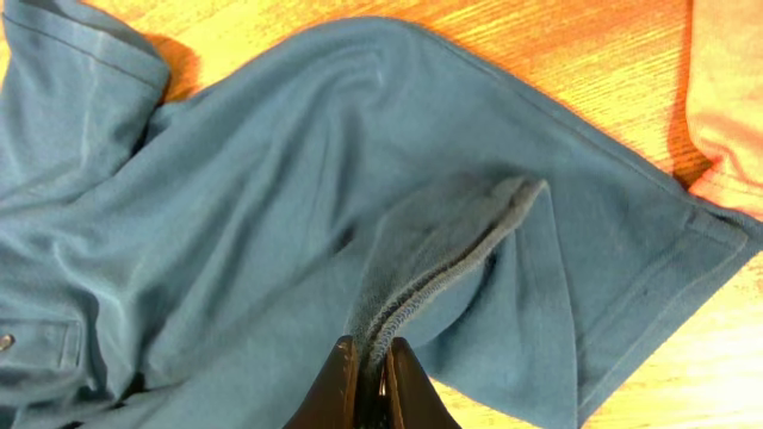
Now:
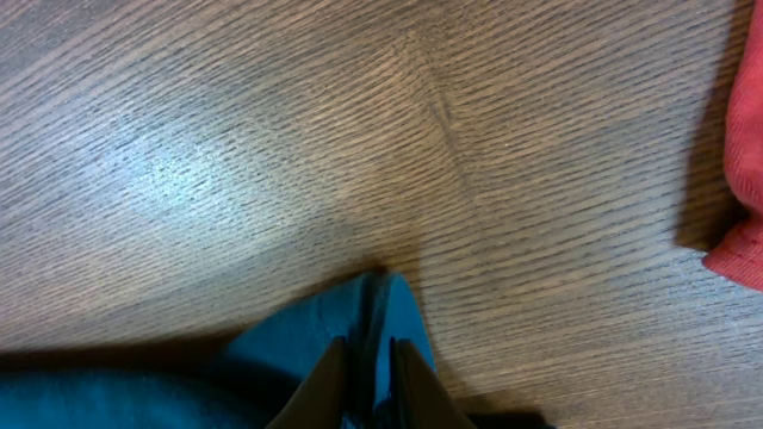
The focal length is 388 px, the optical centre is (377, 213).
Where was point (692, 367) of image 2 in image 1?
[689, 283]
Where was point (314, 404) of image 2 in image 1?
on the gripper
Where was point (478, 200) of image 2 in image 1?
[545, 162]
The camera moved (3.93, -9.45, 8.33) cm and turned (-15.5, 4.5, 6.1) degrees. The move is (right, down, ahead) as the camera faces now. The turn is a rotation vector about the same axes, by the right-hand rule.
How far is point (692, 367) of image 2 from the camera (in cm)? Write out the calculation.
Same point in image 1: (689, 283)
Lens distortion: small
Corrected for the turn = (689, 283) rotated by (15.5, -4.5, -6.1) degrees = (641, 146)
Shift in y = 146 − 367 = -221 px
Pixels from centre = 146 − 213 = -67 px
Depth = (focal length × move down − pixels from centre × move ahead) ÷ shift = (388 × (-9.45) − (-67) × 8.33) ÷ (-221) = (-3666.6 − (-558.11)) ÷ (-221) = -3108.49 ÷ (-221) = 14.1 cm
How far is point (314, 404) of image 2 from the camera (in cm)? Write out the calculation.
Same point in image 1: it moves with the camera, so can't triangulate
Depth by eye ≈ 6.1 cm
